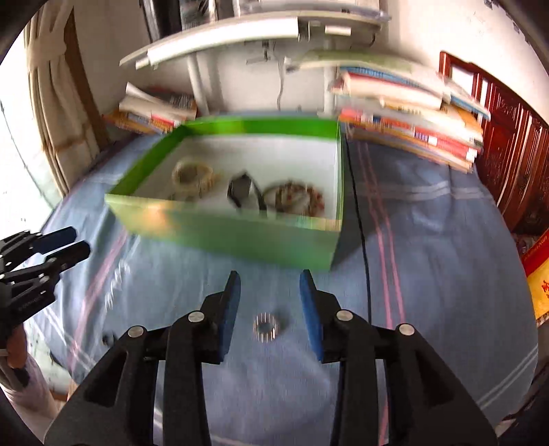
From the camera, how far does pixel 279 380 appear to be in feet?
0.46

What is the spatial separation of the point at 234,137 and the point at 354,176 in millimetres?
206

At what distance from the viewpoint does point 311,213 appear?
25.1cm

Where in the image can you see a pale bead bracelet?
(192,175)

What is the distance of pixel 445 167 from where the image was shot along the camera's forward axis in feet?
0.92

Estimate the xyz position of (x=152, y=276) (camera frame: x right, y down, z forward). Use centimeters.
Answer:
(-14.0, 6.2, 21.6)

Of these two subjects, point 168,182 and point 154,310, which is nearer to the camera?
point 154,310

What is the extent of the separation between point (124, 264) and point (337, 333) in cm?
27.1

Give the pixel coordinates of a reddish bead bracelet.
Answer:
[295,199]

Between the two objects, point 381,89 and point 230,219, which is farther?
point 381,89

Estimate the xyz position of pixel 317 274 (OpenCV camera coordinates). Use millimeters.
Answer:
(46, 51, 203)

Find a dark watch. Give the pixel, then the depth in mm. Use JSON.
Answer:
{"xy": [242, 190], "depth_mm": 275}

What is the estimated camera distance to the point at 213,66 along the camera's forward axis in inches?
18.53

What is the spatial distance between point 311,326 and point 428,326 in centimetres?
16.3

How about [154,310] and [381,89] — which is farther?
[381,89]

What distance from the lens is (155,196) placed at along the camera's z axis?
294mm

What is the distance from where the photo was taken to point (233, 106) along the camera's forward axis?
1.870 ft

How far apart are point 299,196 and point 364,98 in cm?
21.3

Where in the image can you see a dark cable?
(359,220)

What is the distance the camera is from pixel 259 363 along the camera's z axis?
151mm

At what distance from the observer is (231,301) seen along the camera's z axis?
9.1cm
